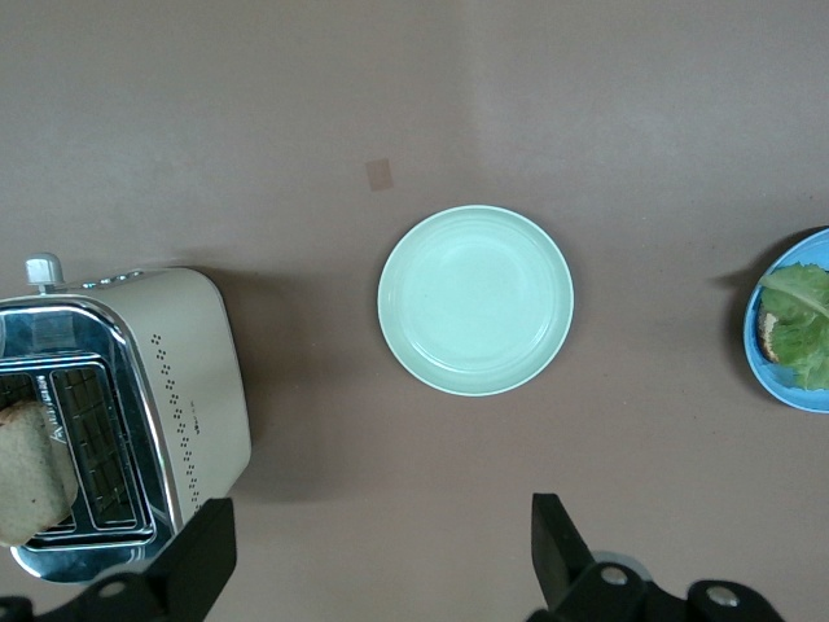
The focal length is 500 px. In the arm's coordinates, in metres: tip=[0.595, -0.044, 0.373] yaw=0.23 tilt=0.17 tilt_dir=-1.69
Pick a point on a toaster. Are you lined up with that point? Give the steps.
Toaster: pixel (127, 353)
Where the gripper would land: (429, 287)
Error right in the picture ~ -0.221 m
Error up in the picture ~ -0.015 m
Picture right, in the arm's axes = (cos(yaw), sin(yaw)) = (cos(0.23), sin(0.23)) = (0.974, 0.228)
Picture up, in the arm's axes = (-sin(yaw), cos(yaw)) = (-0.228, 0.974)
Move = error right * picture right + error up * picture up = -0.221 * (0.974, 0.228) + (-0.015) * (-0.228, 0.974) = (-0.212, -0.065) m
Goal = tip + move = (0.595, -0.044) + (-0.212, -0.065) = (0.383, -0.109) m
Length of the move = sqrt((-0.212)**2 + (-0.065)**2) = 0.222 m
Lined up (within 0.02 m)? 0.222 >= 0.02, so no
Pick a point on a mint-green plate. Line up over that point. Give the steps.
Mint-green plate: pixel (476, 284)
Where the gripper would land: (429, 287)
Error right in the picture ~ 0.049 m
Error up in the picture ~ 0.002 m
Picture right, in the arm's axes = (cos(yaw), sin(yaw)) = (cos(0.23), sin(0.23)) = (0.974, 0.228)
Picture up, in the arm's axes = (-sin(yaw), cos(yaw)) = (-0.228, 0.974)
Move = error right * picture right + error up * picture up = 0.049 * (0.974, 0.228) + 0.002 * (-0.228, 0.974) = (0.047, 0.013) m
Goal = tip + move = (0.595, -0.044) + (0.047, 0.013) = (0.642, -0.031) m
Length of the move = sqrt(0.047**2 + 0.013**2) = 0.049 m
Lined up to begin with (within 0.02 m)? 0.049 >= 0.02, so no
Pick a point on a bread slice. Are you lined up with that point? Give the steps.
Bread slice: pixel (39, 482)
Where the gripper would land: (429, 287)
Error right in the picture ~ -0.306 m
Error up in the picture ~ -0.120 m
Picture right, in the arm's axes = (cos(yaw), sin(yaw)) = (cos(0.23), sin(0.23)) = (0.974, 0.228)
Picture up, in the arm's axes = (-sin(yaw), cos(yaw)) = (-0.228, 0.974)
Move = error right * picture right + error up * picture up = -0.306 * (0.974, 0.228) + (-0.120) * (-0.228, 0.974) = (-0.271, -0.187) m
Goal = tip + move = (0.595, -0.044) + (-0.271, -0.187) = (0.324, -0.231) m
Length of the move = sqrt((-0.271)**2 + (-0.187)**2) = 0.329 m
Lined up (within 0.02 m)? 0.329 >= 0.02, so no
